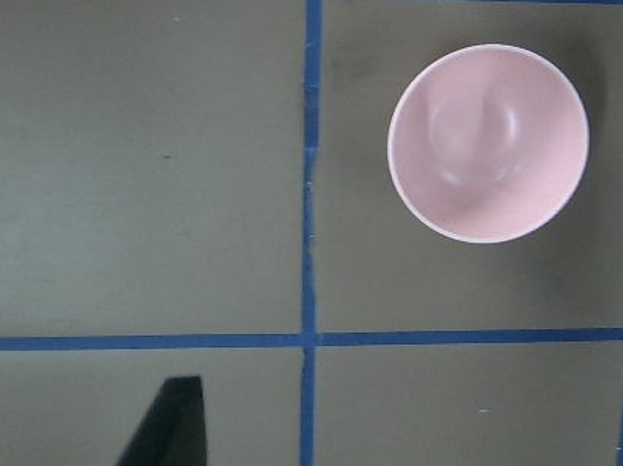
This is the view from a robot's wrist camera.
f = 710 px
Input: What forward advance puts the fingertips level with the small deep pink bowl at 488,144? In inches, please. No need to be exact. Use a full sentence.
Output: The along-axis distance from the fingertips to the small deep pink bowl at 488,144 works out to 12 in.
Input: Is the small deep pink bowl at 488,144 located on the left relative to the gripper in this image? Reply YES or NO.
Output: NO
